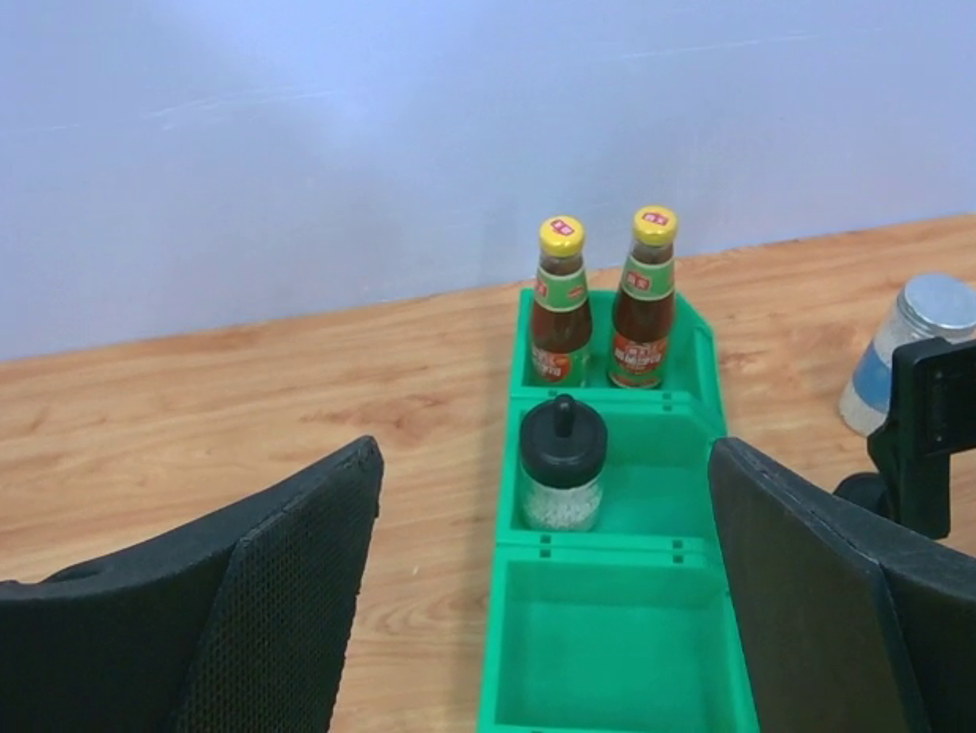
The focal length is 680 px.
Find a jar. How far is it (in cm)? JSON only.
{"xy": [940, 307], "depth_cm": 49.6}
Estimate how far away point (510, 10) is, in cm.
51.0
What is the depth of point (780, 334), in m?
0.677
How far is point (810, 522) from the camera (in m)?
0.098
